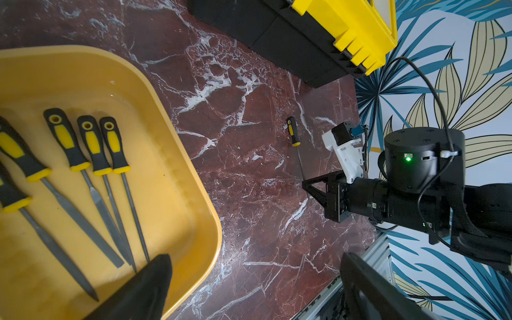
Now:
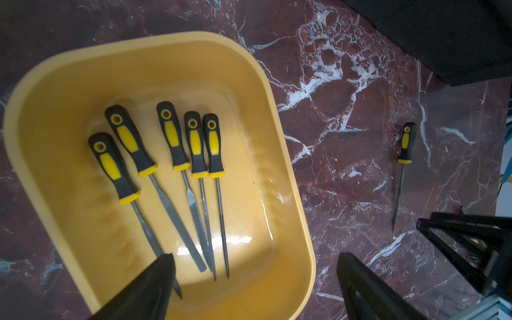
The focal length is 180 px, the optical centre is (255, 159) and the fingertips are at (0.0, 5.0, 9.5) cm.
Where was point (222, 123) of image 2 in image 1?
[121, 124]
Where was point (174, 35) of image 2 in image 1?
[48, 47]
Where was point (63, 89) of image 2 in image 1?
out of view
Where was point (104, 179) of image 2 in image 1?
out of view
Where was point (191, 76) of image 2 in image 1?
[80, 84]
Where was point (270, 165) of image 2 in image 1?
[171, 156]
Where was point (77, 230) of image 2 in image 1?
out of view
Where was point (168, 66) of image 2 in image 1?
[49, 74]
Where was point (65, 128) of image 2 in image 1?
out of view
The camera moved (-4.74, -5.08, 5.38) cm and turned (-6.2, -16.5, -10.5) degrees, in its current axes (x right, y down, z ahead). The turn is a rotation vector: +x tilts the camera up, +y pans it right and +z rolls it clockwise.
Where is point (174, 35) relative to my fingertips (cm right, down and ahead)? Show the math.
In image 1: (48, 47)
Lens distortion: small
Corrected for the turn = (48, 47) rotated by (6.2, 16.5, 10.5) degrees = (150, 20)
Shift in x = 150 - 174 = -24 px
Pixels from centre = 150 - 255 = -105 px
Depth = (focal length * move right - pixels from centre * move ahead) / shift = (180 * (-4.74) - (-105) * 5.38) / (-24) = (-853.2 - (-564.9)) / (-24) = -288.3 / (-24) = 12.0 cm
Right of the camera: about -5.4 cm
Down from the camera: about -7.8 cm
Offset = (right, down, depth) - fingertips = (-5.4, -7.8, 12.0) - (0.0, 5.0, 9.5) = (-5.4, -12.8, 2.5) cm
Would closing now pinch that exact spot? no
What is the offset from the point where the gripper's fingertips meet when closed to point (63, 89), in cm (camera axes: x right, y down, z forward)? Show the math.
In image 1: out of view, so can't triangulate
Depth: about 11.5 cm
Right of the camera: about -12.4 cm
Down from the camera: about -4.2 cm
Offset = (right, down, depth) - fingertips = (-12.4, -4.2, 11.5) - (0.0, 5.0, 9.5) = (-12.4, -9.2, 2.0) cm
Would closing now pinch that exact spot? no
